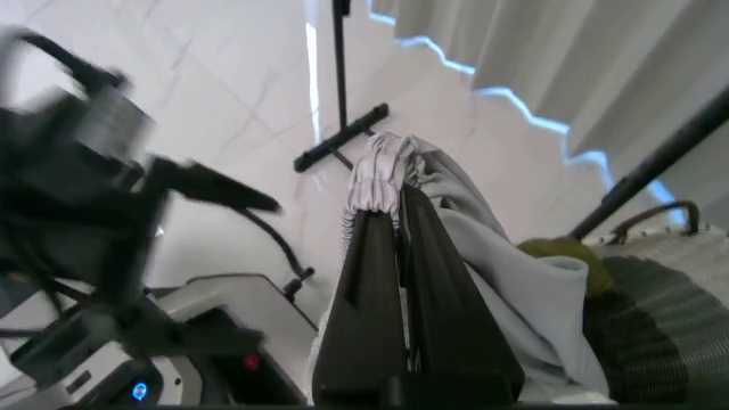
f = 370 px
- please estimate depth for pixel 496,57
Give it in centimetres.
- 127.2 centimetres
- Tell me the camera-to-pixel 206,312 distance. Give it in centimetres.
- 72.8 centimetres
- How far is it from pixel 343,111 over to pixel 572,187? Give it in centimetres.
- 77.8 centimetres
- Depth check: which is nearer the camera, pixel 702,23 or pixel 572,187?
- pixel 702,23
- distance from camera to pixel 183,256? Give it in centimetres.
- 103.5 centimetres
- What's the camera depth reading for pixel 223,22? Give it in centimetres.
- 159.5 centimetres
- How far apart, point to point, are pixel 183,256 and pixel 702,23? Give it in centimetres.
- 140.4 centimetres
